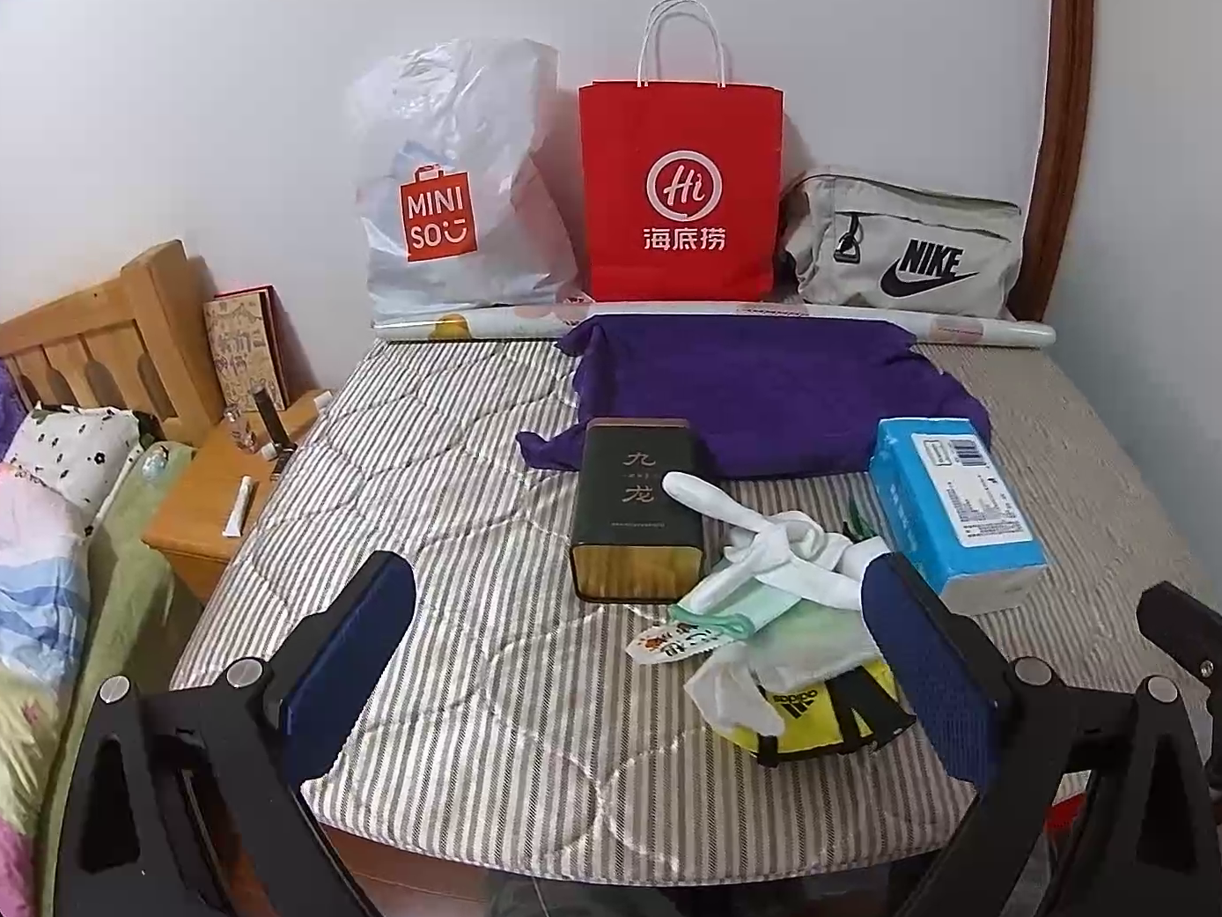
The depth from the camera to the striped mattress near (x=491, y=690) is 11.3in.
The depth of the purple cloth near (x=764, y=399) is 20.3in.
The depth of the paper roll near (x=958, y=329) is 23.4in.
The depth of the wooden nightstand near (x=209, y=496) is 24.4in.
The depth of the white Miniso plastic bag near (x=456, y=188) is 20.5in.
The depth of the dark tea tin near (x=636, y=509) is 12.8in.
